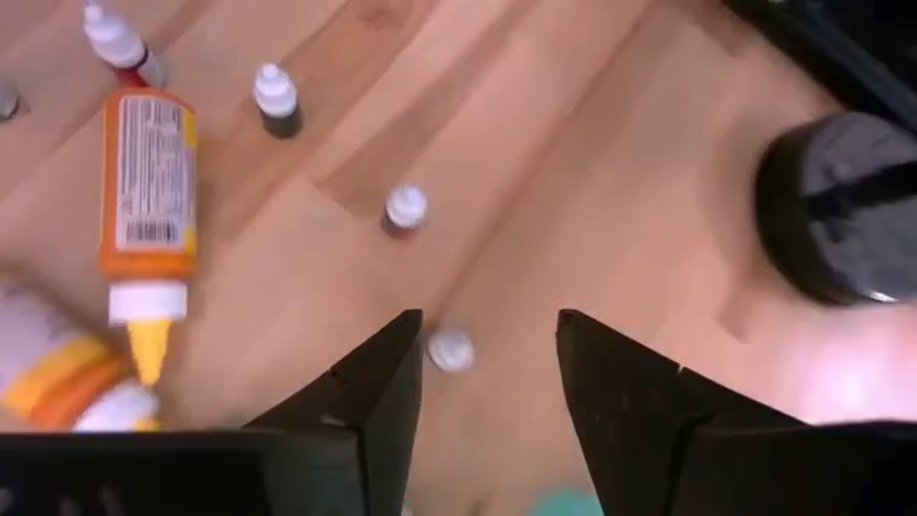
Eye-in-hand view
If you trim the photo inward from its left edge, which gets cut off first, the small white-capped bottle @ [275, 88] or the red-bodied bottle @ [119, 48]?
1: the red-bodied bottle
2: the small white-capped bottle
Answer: 1
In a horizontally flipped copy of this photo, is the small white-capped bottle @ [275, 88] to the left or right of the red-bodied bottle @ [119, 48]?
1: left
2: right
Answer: 1
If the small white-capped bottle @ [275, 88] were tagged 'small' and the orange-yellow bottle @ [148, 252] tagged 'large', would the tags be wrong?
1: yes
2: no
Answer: 2
